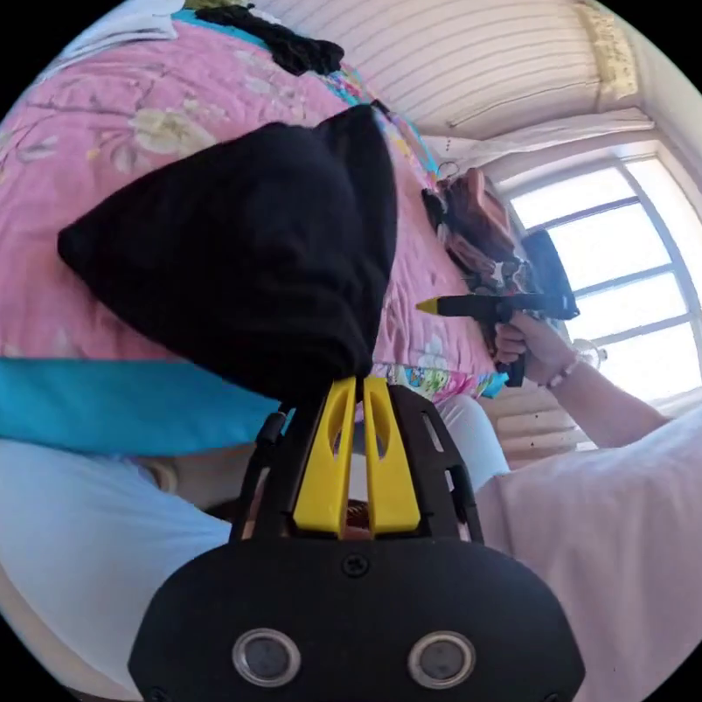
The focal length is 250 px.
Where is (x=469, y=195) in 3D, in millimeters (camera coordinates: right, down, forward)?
(354, -486, 622)

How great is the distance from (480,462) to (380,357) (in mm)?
292

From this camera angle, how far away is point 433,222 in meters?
0.681

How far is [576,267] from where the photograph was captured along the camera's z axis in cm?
135.6

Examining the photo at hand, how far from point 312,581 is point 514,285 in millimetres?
852

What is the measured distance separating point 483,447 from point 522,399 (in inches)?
51.59

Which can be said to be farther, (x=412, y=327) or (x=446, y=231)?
(x=446, y=231)

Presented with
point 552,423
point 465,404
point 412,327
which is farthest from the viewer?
point 552,423

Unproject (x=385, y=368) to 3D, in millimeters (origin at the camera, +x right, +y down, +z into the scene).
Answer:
(46, 23, 322)

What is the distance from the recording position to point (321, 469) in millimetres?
72

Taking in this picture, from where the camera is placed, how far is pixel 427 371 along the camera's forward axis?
0.413 m

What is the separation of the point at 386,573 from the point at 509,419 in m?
1.752

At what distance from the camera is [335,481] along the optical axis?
0.222ft

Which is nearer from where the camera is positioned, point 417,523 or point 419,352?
point 417,523

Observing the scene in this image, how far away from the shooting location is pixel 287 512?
59 millimetres

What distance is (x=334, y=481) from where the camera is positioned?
0.068m

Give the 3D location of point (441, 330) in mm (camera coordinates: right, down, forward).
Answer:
(171, -40, 451)

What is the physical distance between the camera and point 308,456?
77mm

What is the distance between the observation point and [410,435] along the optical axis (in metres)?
0.083

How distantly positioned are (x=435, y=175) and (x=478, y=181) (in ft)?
1.946

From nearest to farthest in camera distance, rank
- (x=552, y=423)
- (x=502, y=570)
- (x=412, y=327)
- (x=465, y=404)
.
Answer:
(x=502, y=570)
(x=412, y=327)
(x=465, y=404)
(x=552, y=423)

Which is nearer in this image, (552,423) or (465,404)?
(465,404)
